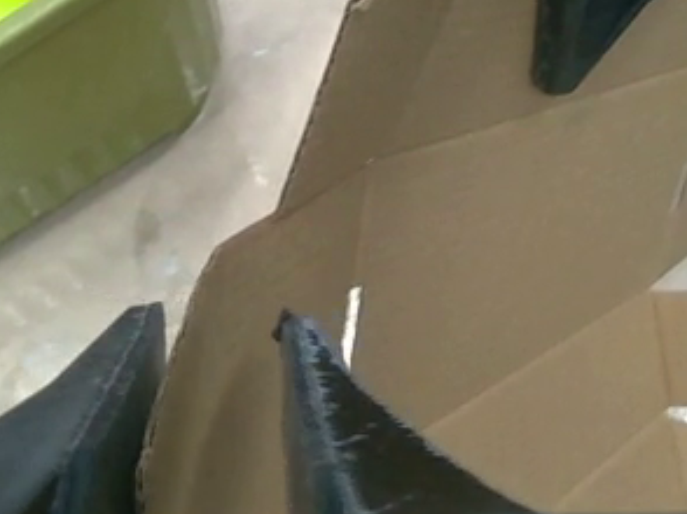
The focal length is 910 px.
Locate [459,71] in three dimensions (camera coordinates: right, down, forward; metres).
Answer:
(0.023, -0.038, 0.186)

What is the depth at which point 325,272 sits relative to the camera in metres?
0.183

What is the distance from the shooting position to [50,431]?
0.092 meters

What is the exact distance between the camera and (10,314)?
1.431 ft

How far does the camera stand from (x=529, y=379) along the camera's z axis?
0.969 ft

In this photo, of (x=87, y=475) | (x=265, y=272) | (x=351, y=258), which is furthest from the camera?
(x=351, y=258)

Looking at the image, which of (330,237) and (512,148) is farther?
(512,148)

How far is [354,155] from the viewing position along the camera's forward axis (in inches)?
6.80

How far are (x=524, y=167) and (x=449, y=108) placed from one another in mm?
49

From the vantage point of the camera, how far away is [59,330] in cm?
43.2

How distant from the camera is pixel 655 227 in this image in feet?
1.067

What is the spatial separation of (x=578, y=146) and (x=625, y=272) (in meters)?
0.085

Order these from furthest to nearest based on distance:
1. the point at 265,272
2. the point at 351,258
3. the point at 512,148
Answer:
1. the point at 512,148
2. the point at 351,258
3. the point at 265,272

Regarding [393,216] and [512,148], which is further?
[512,148]

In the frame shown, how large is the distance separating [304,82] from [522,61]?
0.284m

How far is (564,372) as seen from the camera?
31.0 cm

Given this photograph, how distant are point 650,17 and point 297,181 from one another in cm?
12.9

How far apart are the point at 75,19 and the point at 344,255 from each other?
183 mm

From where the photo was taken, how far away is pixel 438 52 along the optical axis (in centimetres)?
17.5

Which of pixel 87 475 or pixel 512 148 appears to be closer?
pixel 87 475

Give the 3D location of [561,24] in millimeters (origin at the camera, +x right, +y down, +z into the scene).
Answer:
(45, -48, 188)

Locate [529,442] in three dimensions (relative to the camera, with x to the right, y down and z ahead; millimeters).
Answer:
(58, 58, 298)
